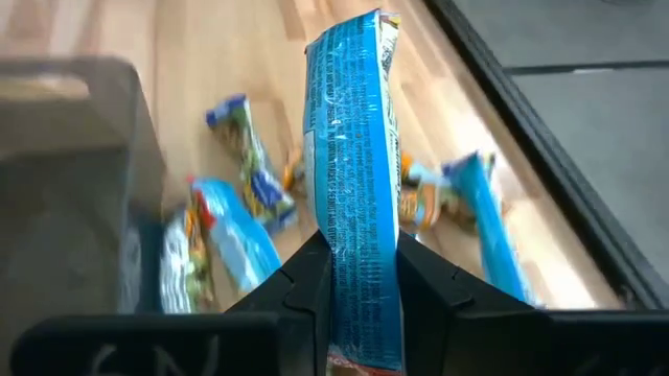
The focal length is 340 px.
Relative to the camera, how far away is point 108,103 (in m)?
0.242

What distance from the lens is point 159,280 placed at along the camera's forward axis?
0.215 meters

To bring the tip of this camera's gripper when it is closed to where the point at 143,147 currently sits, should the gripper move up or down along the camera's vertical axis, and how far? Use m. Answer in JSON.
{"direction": "up", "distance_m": 0.043}

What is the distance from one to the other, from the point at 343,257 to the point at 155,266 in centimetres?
18.4

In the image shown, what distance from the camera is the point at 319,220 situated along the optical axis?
9.2 centimetres

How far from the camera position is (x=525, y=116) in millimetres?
358

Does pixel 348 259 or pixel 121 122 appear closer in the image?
pixel 348 259

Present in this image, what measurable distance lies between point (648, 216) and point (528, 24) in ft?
4.592

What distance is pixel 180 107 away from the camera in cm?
32.0

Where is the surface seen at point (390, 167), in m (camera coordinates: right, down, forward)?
(0.015, -0.005, 0.091)

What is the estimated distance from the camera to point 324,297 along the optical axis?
2.75 inches

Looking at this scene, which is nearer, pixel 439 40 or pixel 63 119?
pixel 63 119

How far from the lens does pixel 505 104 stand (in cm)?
36.7

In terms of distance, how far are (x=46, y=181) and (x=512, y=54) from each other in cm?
226.8

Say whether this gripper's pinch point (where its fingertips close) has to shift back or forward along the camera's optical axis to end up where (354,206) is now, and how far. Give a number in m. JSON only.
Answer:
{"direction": "back", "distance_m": 0.020}

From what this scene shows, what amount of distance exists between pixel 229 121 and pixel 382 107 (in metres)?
0.222

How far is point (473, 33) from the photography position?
1.409 feet

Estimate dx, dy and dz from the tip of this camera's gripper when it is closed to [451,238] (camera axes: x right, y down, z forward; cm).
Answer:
(8.8, 2.5, 17.3)

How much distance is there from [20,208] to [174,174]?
0.343 feet

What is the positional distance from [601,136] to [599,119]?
130 millimetres

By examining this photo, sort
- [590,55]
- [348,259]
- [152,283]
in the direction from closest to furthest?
[348,259], [152,283], [590,55]

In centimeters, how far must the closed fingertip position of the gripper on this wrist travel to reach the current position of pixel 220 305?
15.8

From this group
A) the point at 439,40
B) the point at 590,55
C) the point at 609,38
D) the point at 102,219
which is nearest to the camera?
the point at 102,219

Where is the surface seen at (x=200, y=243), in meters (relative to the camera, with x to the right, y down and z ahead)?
(-0.090, 0.040, 0.233)

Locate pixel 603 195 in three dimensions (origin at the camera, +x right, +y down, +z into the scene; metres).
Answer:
(1.191, 0.044, 1.478)

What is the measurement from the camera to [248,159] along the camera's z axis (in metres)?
0.275

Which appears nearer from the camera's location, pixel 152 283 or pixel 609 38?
pixel 152 283
